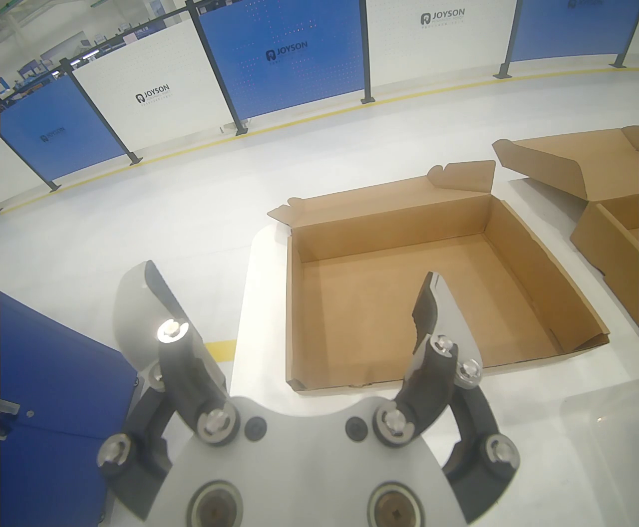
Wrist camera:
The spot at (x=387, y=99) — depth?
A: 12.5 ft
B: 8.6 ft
B
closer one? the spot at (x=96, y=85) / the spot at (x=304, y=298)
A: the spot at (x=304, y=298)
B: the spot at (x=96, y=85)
A
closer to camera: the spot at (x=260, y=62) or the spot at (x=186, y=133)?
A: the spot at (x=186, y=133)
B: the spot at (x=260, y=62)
B
